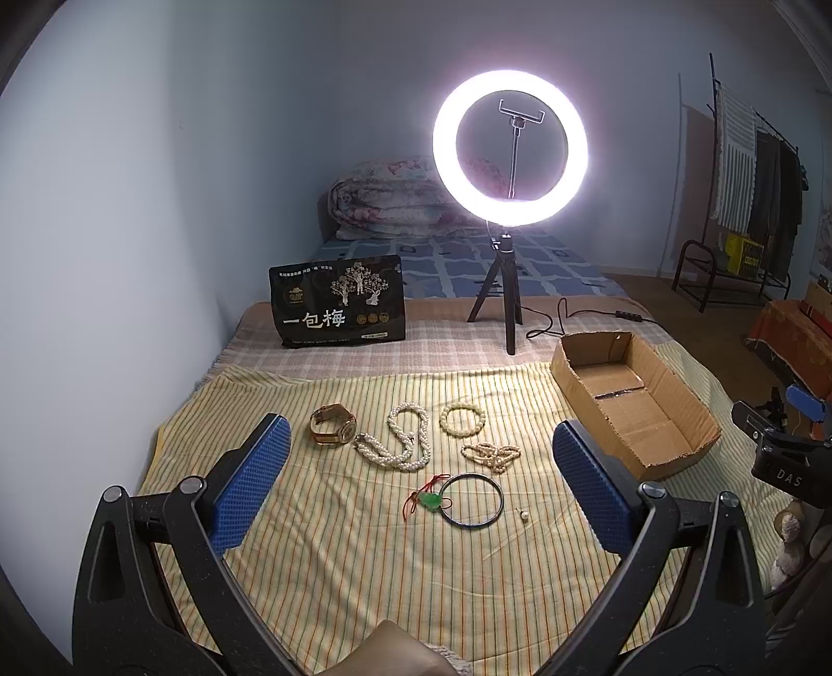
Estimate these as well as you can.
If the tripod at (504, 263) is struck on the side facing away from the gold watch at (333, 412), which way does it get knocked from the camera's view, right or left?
left
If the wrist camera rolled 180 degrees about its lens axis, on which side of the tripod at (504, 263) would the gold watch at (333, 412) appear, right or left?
right
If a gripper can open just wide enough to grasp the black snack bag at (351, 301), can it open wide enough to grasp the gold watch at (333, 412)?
yes
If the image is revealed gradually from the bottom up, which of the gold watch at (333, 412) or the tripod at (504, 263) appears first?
the gold watch
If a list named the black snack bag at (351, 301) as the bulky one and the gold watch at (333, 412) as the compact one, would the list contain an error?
no
